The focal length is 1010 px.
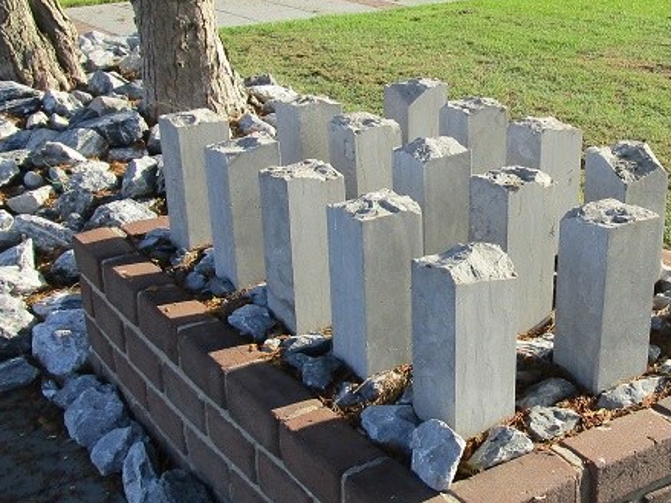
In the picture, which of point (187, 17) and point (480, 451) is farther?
point (187, 17)

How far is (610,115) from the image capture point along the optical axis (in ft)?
20.5

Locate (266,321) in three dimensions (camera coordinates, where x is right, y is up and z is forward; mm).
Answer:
(-173, -181, 2714)

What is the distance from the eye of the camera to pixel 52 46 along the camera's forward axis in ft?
23.7

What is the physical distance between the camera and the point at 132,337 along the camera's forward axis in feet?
10.3

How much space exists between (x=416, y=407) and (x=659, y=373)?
61 centimetres

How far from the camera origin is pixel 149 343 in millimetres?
2997

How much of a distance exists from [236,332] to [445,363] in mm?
784

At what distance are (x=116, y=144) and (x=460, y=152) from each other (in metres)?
3.33

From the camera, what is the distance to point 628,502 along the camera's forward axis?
6.89 feet

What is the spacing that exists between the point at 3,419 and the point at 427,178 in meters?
1.72

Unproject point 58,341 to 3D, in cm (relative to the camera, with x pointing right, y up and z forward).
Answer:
(-95, -31, 375)

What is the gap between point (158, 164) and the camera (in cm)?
491

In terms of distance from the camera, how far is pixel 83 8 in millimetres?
11665

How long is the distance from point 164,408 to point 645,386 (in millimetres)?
1411

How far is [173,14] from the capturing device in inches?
217

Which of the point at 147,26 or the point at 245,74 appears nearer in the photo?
the point at 147,26

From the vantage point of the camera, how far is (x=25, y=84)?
6931 millimetres

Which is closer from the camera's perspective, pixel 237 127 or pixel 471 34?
pixel 237 127

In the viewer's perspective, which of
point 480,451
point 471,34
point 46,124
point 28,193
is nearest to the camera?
point 480,451

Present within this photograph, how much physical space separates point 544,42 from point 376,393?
6.87 meters

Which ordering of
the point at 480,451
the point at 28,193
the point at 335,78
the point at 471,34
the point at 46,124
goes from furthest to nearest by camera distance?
the point at 471,34
the point at 335,78
the point at 46,124
the point at 28,193
the point at 480,451

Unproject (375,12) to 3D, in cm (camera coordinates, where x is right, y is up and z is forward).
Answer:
(42, 250, 1053)
